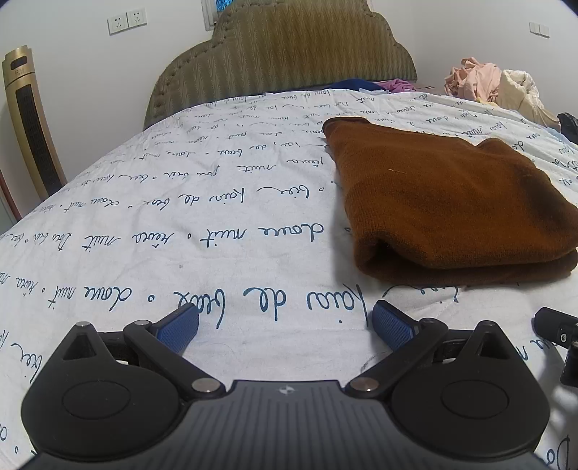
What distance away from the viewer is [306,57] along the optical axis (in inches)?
48.70

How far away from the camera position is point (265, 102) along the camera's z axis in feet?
1.95

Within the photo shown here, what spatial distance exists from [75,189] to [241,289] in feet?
1.08

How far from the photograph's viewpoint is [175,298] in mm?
157

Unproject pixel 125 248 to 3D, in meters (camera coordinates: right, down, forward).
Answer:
(-0.137, 0.007, 0.202)

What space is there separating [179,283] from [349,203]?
125mm

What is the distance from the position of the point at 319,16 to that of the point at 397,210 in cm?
160.3

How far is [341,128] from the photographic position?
1.068 feet

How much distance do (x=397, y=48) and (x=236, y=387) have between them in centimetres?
234.6

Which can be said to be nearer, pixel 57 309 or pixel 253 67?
pixel 57 309

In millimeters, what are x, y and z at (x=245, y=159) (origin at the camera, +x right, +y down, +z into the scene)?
(-51, -103, 330)

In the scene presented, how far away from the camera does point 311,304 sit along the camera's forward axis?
0.15m

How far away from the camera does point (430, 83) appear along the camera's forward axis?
1801 millimetres

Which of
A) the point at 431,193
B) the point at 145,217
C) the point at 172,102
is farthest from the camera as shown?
the point at 172,102

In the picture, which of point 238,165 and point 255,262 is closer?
point 255,262

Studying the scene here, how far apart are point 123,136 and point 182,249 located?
1096 mm

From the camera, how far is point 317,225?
0.20 metres

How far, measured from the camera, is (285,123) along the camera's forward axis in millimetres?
467

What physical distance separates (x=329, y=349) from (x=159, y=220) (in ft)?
0.62

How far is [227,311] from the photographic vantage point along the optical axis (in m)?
0.15

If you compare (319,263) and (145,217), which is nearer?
(319,263)

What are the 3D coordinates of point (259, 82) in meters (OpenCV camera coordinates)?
(-0.128, -0.785, 1.170)

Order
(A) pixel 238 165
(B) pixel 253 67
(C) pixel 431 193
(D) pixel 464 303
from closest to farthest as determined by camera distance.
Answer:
(D) pixel 464 303, (C) pixel 431 193, (A) pixel 238 165, (B) pixel 253 67
